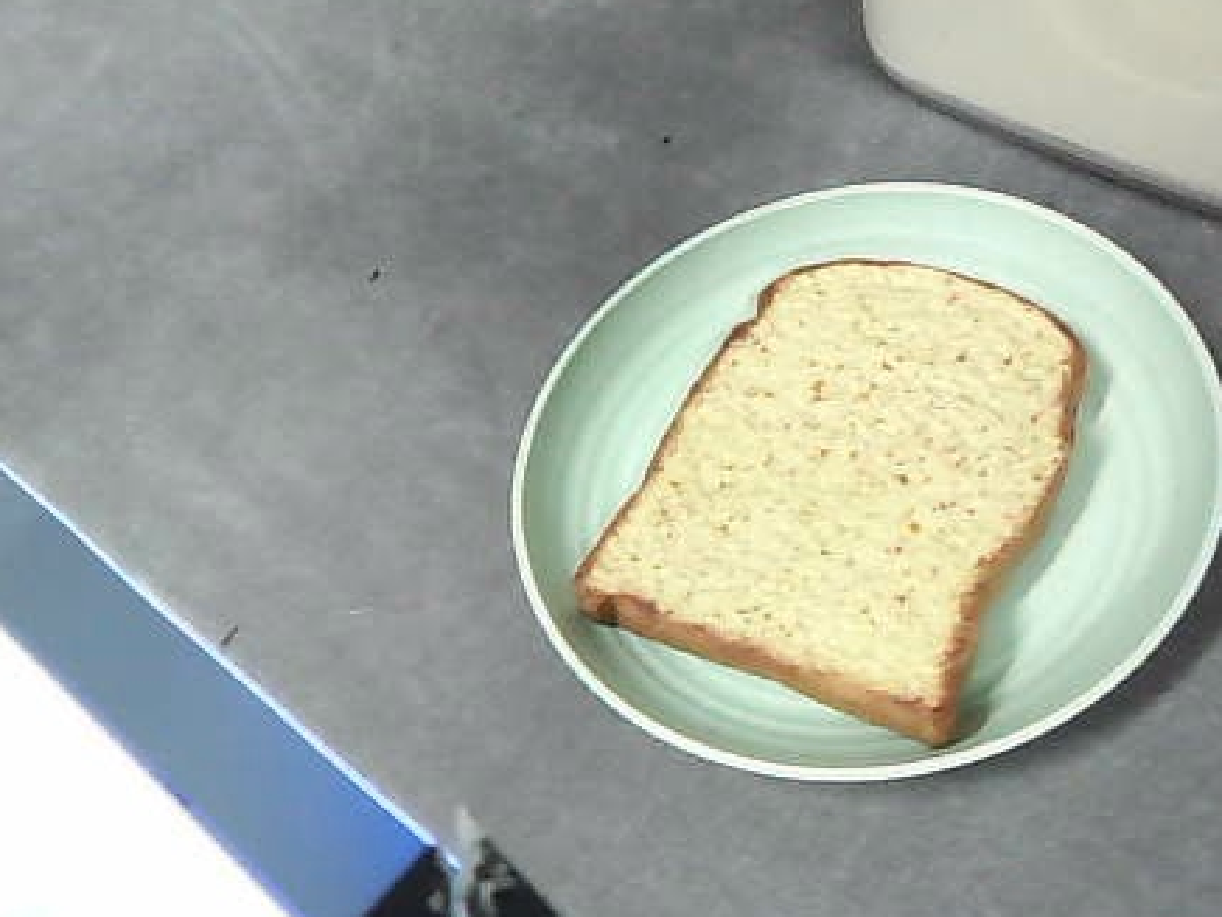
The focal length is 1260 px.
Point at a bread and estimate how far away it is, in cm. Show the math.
Pixel: (861, 461)
Endpoints: (682, 406), (1027, 548)
Size in pixels = sqrt((1027 - 682)**2 + (548 - 406)**2) = 373 px
Actual size ~ 11.0 cm
Distance from the camera = focal length * actual size / size in pixels = 1260 * 11.0 / 373 = 37.2 cm
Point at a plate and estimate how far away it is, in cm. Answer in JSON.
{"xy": [1108, 579], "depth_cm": 34.9}
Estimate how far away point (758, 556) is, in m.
0.367
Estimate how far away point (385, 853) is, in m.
0.397
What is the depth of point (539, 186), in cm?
48.4
